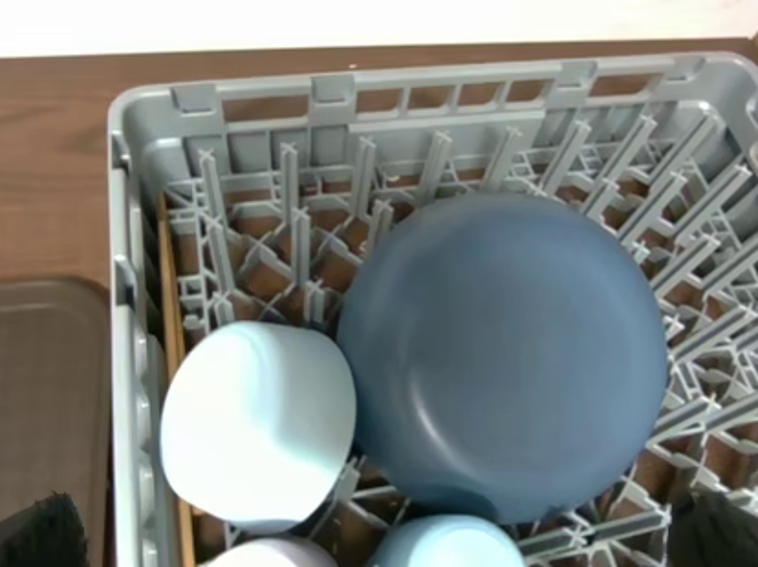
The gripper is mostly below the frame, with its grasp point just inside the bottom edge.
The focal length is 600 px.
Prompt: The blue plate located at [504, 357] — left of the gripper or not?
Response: Nope.

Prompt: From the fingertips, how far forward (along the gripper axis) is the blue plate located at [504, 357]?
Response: 204 mm ahead.

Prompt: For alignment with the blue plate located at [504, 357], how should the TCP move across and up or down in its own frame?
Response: Go 73 mm right and 73 mm down.

